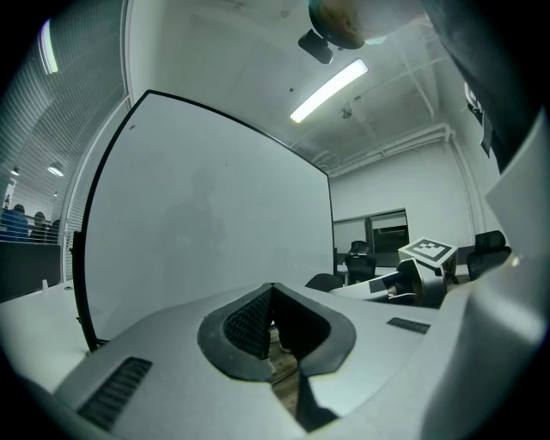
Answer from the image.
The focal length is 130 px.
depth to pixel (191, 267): 11.3 inches
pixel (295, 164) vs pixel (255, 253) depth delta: 9.5 inches
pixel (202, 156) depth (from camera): 14.1 inches
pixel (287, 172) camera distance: 23.7 inches
